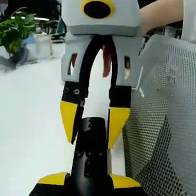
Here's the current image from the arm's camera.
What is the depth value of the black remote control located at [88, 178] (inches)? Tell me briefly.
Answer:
Close to 3.8 inches.
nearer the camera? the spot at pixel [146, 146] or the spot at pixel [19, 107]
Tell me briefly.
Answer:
The spot at pixel [146, 146] is closest.
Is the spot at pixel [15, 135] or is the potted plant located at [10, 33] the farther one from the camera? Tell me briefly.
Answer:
The potted plant located at [10, 33] is the more distant one.
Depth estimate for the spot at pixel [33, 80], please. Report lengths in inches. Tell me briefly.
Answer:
13.9 inches from the camera.
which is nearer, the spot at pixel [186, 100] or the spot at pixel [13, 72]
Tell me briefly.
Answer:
the spot at pixel [186, 100]
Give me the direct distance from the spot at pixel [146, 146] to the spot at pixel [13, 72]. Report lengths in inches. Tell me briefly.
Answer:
About 21.0 inches apart.
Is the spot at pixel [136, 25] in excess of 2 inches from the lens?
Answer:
yes
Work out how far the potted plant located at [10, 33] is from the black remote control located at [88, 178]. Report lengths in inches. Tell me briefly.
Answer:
The distance is about 26.7 inches.
